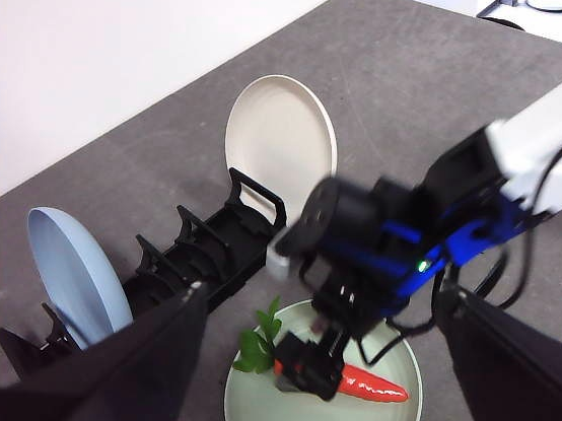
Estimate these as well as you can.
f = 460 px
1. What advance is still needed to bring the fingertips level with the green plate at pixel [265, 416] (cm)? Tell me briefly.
Looks like 25.1 centimeters.
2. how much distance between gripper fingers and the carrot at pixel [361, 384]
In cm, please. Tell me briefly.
Approximately 37.2 centimeters.
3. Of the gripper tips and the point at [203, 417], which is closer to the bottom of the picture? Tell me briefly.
The point at [203, 417] is closer to the bottom edge than the gripper tips.
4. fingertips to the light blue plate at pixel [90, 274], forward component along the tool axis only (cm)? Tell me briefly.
Looks like 24.0 centimeters.
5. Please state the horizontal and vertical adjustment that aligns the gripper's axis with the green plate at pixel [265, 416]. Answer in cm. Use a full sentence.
It's 5.9 centimeters left and 29.6 centimeters down in the gripper's frame.
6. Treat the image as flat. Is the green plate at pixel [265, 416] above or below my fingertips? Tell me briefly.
In the image, the green plate at pixel [265, 416] is below the fingertips.
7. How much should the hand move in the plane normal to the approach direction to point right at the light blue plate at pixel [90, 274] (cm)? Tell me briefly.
Move the gripper 20.1 centimeters left and 12.6 centimeters down.
